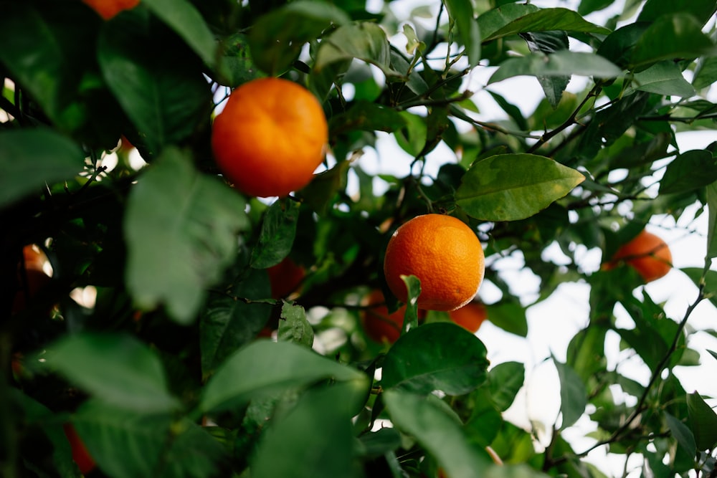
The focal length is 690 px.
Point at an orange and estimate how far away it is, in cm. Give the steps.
Pixel: (270, 137)
Opposite edges: (244, 193), (293, 82)
Span in pixels = √((293 − 244)² + (193 − 82)²) = 121 px
Real span ≈ 7.1 cm
Depth = focal length × real span ÷ span in pixels = 690 × 7.1 ÷ 121 = 40.5 cm
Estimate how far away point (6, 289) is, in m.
0.535
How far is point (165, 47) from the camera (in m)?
0.416
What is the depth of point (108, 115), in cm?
42.5
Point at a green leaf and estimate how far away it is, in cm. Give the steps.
Pixel: (179, 234)
Opposite edges: (172, 317), (189, 160)
Span in pixels = √((189 − 172)² + (317 − 160)²) = 158 px
Real span ≈ 7.7 cm
Depth = focal length × real span ÷ span in pixels = 690 × 7.7 ÷ 158 = 33.6 cm
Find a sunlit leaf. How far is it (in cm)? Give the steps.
Pixel: (514, 185)
Opposite edges: (455, 196), (583, 175)
Span in pixels = √((583 − 455)² + (196 − 175)²) = 130 px
Real span ≈ 9.8 cm
Depth = focal length × real span ÷ span in pixels = 690 × 9.8 ÷ 130 = 52.0 cm
